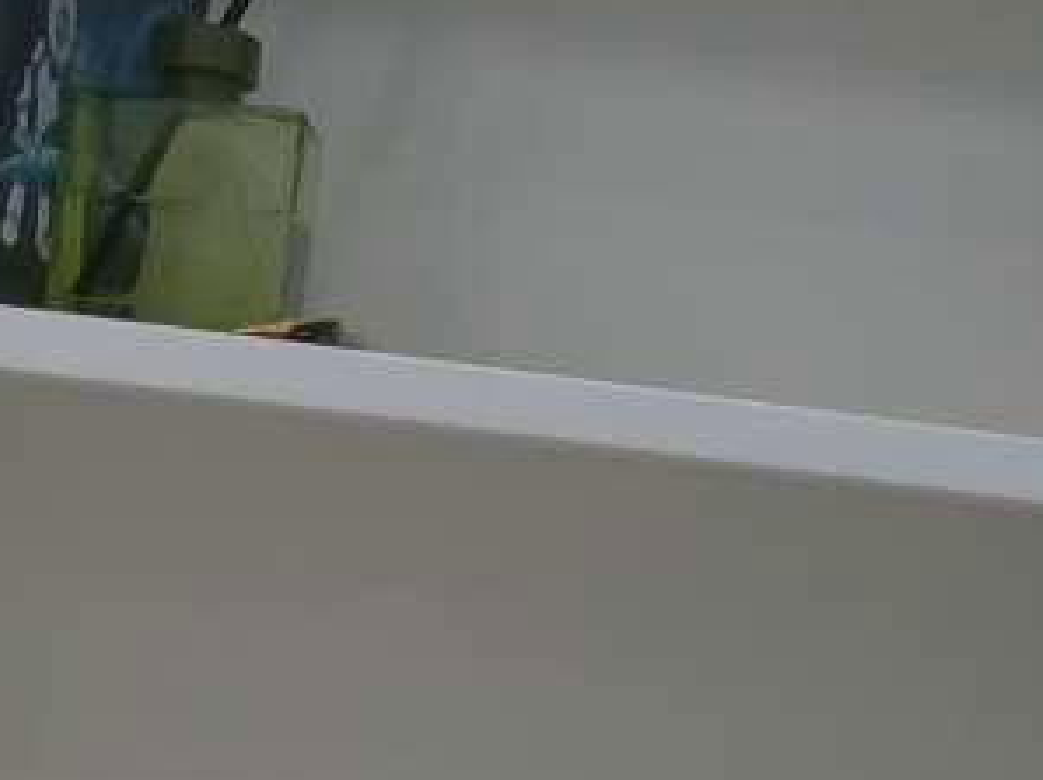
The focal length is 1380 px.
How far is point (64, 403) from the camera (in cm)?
63.9
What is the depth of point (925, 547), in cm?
63.9
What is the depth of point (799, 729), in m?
0.649
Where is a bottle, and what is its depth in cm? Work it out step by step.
Pixel: (187, 187)
Edge pixels: (60, 161), (314, 186)
Span in the image = √((314 - 60)² + (186 - 161)²) = 255 px
Actual span ≈ 9.4 cm
Distance from the camera = focal length × actual span / span in the image = 1380 × 9.4 / 255 = 50.9 cm
